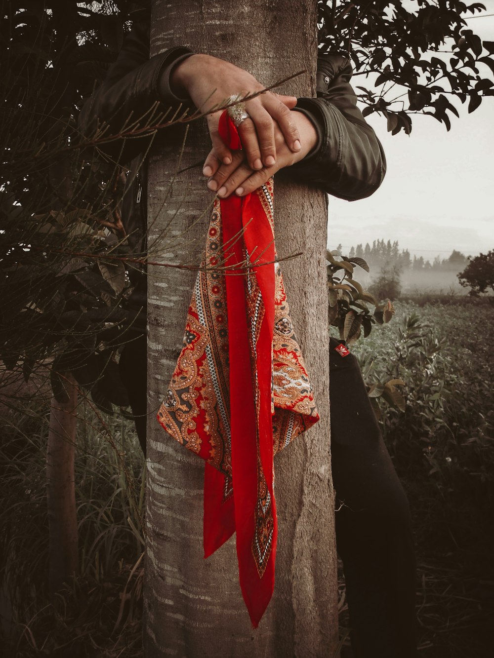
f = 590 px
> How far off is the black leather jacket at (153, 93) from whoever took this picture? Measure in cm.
74 centimeters
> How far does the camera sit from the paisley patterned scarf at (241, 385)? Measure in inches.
28 inches
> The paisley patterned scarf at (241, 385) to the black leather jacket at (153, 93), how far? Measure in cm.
38 centimeters
